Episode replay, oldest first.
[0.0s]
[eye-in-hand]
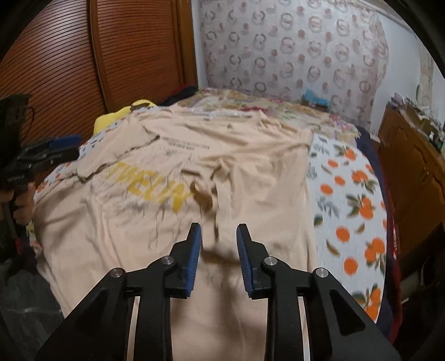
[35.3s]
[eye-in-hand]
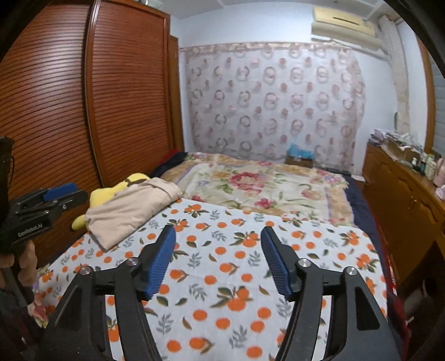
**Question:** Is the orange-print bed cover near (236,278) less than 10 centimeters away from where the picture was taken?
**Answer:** No.

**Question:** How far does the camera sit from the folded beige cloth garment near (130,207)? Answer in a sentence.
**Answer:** The distance between the camera and the folded beige cloth garment near (130,207) comes out to 39.1 centimeters.

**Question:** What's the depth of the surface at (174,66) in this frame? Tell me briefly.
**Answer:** The surface at (174,66) sits 177.3 centimeters from the camera.

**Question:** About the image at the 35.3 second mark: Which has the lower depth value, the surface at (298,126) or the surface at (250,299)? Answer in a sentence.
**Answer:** Measured from the camera, the closer of the surface at (298,126) and the surface at (250,299) is the surface at (250,299).

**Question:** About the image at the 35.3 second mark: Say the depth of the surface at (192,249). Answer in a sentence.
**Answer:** Looking through the camera, the surface at (192,249) is about 31.9 centimeters away.

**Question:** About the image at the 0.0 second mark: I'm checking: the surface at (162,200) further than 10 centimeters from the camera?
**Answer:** Yes.

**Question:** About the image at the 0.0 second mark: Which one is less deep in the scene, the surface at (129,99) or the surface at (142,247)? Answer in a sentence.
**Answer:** Between the surface at (129,99) and the surface at (142,247), the one more in the foreground is the surface at (142,247).

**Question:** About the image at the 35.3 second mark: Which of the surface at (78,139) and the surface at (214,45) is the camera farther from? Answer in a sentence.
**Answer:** As for the surface at (78,139) and the surface at (214,45), the farther away is the surface at (214,45).

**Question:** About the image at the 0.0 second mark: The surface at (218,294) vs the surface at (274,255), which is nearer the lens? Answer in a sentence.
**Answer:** Between the surface at (218,294) and the surface at (274,255), the one closer to the camera is the surface at (218,294).

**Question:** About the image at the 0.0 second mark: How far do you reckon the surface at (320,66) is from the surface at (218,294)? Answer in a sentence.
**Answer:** Going straight from the surface at (320,66) to the surface at (218,294) covers 209.9 centimeters.

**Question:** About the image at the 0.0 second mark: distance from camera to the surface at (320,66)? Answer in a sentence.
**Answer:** The camera sees the surface at (320,66) at a depth of 127.0 centimeters.

